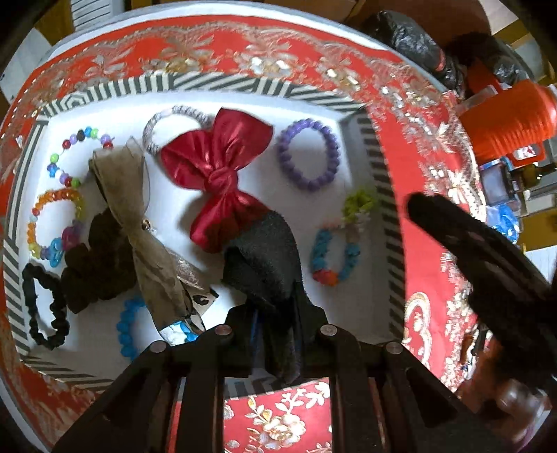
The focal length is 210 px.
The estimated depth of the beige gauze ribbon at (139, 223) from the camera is 11cm.
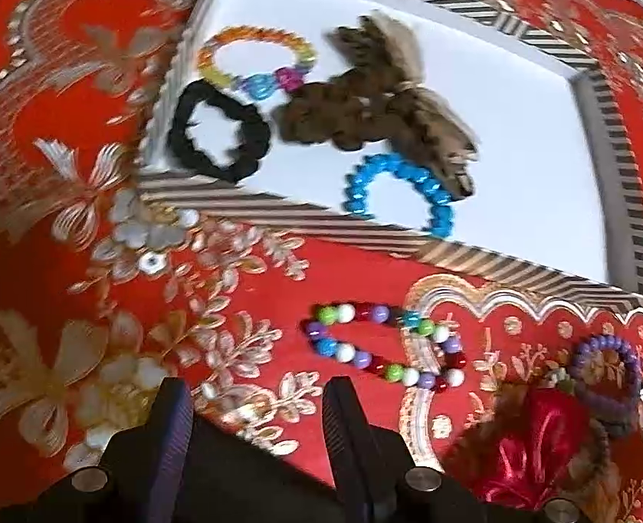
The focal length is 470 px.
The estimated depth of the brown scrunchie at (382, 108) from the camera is 27cm.
